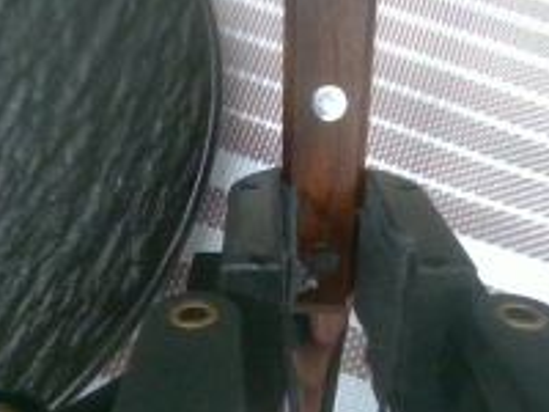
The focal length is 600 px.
Query: what's the real distance the placemat at column 533, row 97 to the spot at pixel column 45, row 193
Tell me briefly.
Result: It comes to 0.141 metres.
Query: Between the handle at column 333, row 70 and the placemat at column 533, row 97, which is nearer the lens? Tell me briefly.
Result: The handle, it seems.
Query: Tell me the distance from the viewpoint to the spot at pixel column 470, row 377. Tell me briefly.
Result: Around 0.073 metres.
Query: which one closer to camera, the spot at pixel column 339, row 45 or the spot at pixel column 45, row 193? Tell me briefly.
Result: Pretty sure it's the spot at pixel column 339, row 45.
Query: Where along the depth axis is the spot at pixel column 89, row 135, counting from the camera? Tell me briefly.
Result: About 0.153 metres from the camera.
Query: What depth would a depth sensor at the camera report for the spot at pixel column 149, row 4? Tell me briefly.
Result: It's 0.160 metres away.
Query: Give me the direct distance from the spot at pixel column 437, row 325 to the handle at column 333, row 70. Tell me briefly.
Result: Around 0.036 metres, point to point.
Query: How much is the distance from the spot at pixel column 56, row 119 to the spot at pixel column 149, row 4? Tell me briefly.
Result: roughly 0.040 metres
